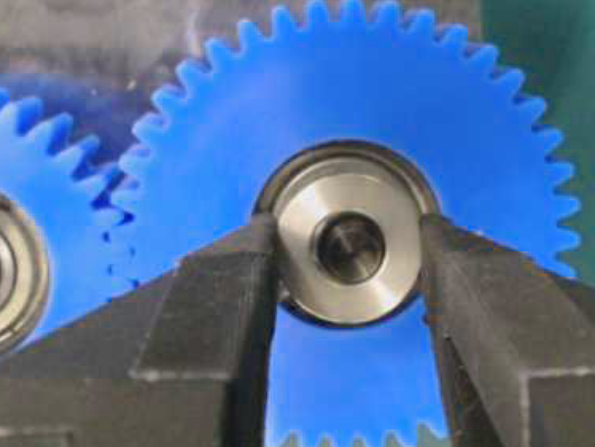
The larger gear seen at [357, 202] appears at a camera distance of 18.5 centimeters.
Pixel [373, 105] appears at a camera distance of 18.2 centimeters.
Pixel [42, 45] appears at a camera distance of 21.7 centimeters.
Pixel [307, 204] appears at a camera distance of 18.6 centimeters.
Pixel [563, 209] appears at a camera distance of 18.7 centimeters.
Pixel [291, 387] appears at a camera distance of 19.1 centimeters.
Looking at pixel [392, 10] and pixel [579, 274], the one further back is pixel [579, 274].
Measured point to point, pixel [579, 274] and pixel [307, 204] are 10.2 centimeters apart.
